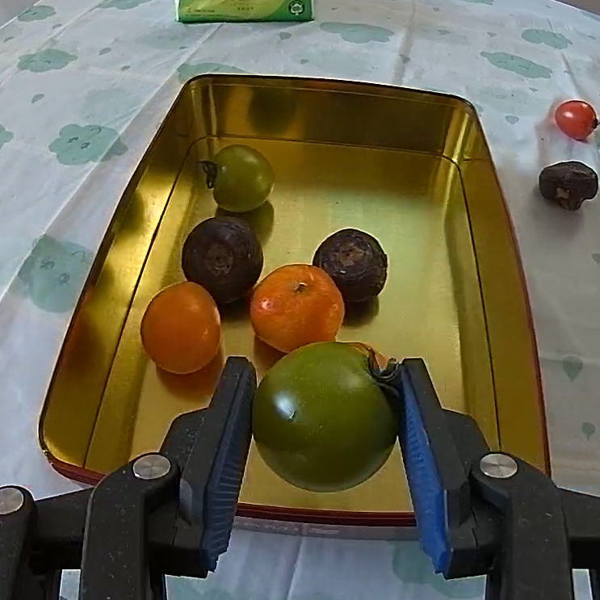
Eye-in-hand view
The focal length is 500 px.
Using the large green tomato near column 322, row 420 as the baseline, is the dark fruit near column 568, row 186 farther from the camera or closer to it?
Farther
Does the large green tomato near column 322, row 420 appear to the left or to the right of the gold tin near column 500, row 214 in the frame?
Left
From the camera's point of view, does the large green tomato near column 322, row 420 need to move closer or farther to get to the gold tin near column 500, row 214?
Farther
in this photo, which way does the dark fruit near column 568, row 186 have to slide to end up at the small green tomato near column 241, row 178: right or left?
Left
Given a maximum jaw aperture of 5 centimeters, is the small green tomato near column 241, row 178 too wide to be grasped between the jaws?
No
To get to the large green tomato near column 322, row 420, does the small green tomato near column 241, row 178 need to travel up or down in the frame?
Down
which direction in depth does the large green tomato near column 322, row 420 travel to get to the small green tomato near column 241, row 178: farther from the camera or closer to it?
Farther
